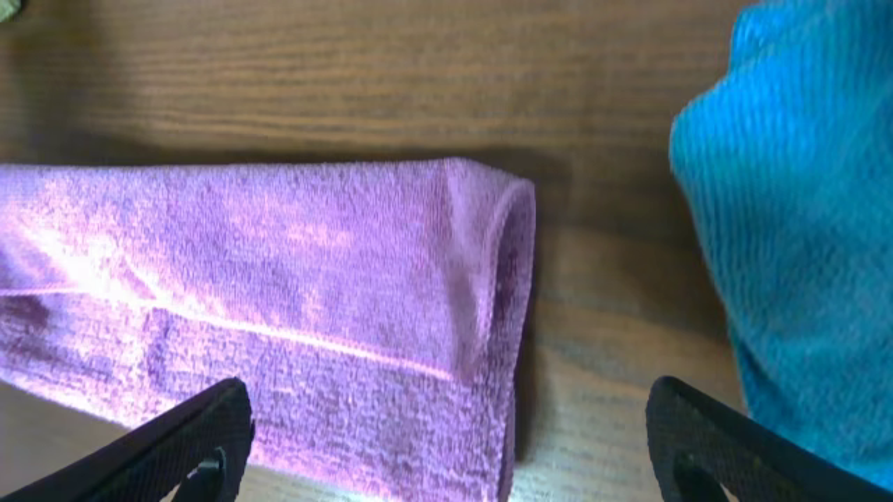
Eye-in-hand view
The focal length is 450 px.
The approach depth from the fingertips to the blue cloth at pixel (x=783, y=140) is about 2.8 centimetres.
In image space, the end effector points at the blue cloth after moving up.
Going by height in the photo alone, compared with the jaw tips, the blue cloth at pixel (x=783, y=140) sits higher.
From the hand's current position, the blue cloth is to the right.
